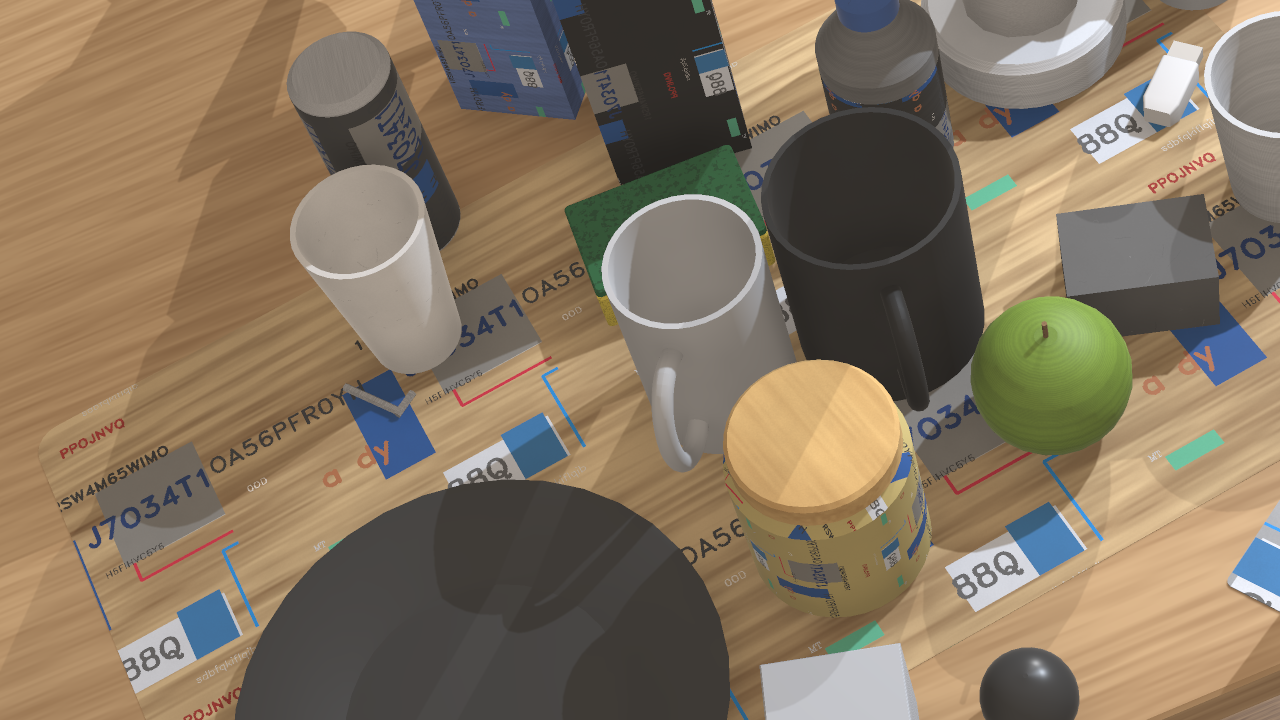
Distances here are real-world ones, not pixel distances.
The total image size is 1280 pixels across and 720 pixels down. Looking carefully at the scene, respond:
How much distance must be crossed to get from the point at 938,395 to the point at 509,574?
223mm

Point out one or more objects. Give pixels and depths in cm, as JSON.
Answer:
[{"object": "ball", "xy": [1029, 687], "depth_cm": 101.1}]

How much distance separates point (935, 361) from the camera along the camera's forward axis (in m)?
1.132

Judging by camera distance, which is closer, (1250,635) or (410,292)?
(1250,635)

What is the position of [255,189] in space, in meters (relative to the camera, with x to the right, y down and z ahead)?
(-0.212, -0.094, 1.313)

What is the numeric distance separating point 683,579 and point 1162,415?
23.7 cm

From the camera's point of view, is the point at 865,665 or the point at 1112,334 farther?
the point at 1112,334

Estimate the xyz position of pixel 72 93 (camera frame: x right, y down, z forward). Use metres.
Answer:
(-0.329, -0.155, 1.383)

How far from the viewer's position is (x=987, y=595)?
3.558ft

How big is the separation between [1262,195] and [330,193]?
1.482ft

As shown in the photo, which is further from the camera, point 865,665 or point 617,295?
point 617,295

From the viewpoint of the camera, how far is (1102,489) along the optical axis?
1101mm

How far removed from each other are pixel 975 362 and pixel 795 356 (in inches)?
4.44

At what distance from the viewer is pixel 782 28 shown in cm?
129.4

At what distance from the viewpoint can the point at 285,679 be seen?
112.4 cm

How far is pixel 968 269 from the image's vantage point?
111.0 centimetres

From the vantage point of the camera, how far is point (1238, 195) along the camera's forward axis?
45.75 inches

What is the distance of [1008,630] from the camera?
3.521ft
